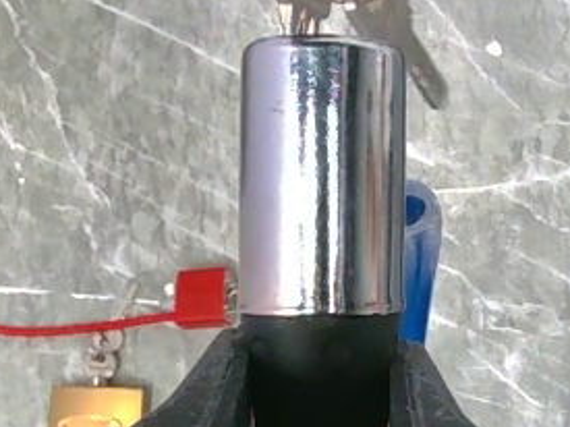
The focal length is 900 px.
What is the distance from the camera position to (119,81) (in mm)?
587

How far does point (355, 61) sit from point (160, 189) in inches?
17.60

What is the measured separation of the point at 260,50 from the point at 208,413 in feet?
0.17

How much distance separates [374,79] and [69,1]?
519mm

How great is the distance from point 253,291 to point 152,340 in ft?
1.40

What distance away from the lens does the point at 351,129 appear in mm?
125

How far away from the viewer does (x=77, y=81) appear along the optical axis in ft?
1.94

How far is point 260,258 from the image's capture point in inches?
5.04

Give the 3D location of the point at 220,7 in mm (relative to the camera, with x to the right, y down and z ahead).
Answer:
(-39, -131, 585)

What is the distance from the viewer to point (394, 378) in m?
0.12

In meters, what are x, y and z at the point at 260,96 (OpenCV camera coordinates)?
(-0.003, -0.016, 0.128)

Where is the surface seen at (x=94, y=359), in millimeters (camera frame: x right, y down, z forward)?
(-112, 88, 546)

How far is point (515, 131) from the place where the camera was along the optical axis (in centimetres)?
52.7

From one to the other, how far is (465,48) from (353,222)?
44.5 centimetres

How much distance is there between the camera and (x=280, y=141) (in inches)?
4.98

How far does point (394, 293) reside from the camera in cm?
12.8

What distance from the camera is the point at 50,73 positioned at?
0.60m
